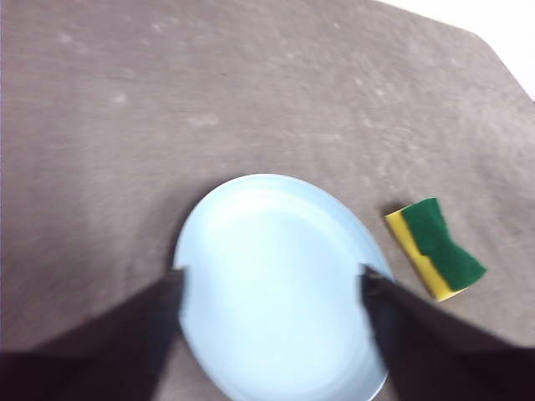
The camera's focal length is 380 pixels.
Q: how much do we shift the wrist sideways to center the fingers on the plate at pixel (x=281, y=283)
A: Right 0.6 cm.
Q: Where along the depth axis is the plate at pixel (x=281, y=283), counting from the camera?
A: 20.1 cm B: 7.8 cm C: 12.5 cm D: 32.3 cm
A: D
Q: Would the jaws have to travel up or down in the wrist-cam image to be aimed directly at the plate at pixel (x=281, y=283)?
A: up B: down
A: B
